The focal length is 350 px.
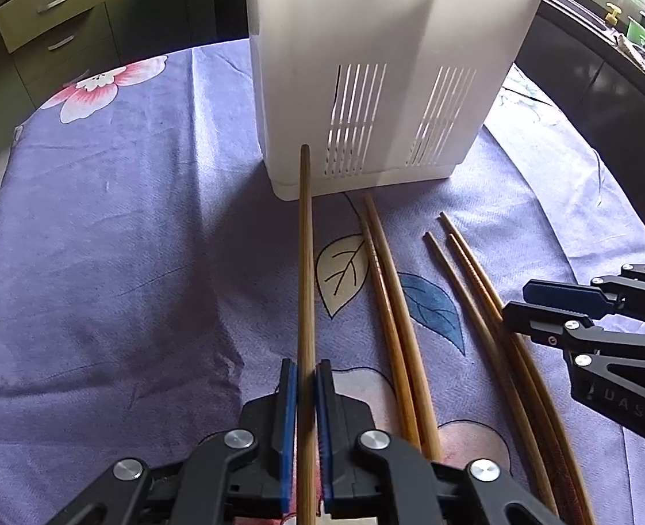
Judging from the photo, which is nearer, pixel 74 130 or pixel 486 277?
pixel 486 277

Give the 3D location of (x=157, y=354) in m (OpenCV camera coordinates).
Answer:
(-0.084, 0.046, 0.162)

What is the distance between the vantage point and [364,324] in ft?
0.596

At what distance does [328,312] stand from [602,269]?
8.96 inches

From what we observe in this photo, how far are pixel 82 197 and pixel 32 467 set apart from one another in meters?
0.184

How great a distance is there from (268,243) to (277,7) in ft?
0.418

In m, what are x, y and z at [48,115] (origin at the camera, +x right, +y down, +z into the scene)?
(-0.282, -0.160, 0.263)

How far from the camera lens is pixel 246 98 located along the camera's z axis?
271 millimetres

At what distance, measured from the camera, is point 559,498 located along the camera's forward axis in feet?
0.445

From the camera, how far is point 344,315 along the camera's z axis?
18.3cm

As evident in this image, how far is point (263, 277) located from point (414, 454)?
13.5cm

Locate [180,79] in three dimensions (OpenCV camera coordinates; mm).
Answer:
(-132, -177, 286)

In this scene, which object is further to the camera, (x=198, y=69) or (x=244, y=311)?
(x=198, y=69)

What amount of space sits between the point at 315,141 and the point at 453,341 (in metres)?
0.129

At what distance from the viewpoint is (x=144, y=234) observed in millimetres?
198

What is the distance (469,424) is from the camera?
0.159m

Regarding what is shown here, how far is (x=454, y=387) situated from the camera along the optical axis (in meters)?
0.169

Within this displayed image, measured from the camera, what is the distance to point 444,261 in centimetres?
20.4

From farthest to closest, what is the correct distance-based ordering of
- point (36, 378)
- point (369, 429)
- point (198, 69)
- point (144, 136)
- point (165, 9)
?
point (165, 9)
point (198, 69)
point (144, 136)
point (36, 378)
point (369, 429)

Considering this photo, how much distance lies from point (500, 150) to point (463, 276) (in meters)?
0.144

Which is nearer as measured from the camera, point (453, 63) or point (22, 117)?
point (453, 63)

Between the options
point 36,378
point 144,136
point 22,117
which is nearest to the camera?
point 36,378

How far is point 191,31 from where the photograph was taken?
1471 millimetres
